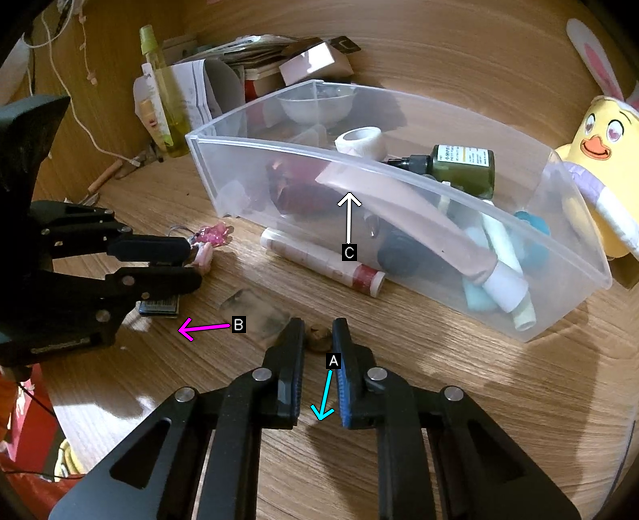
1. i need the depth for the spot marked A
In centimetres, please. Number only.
10.0
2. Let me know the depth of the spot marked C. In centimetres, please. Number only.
11.3
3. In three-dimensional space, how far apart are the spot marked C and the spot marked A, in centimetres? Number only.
10.7
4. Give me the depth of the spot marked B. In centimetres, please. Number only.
13.4
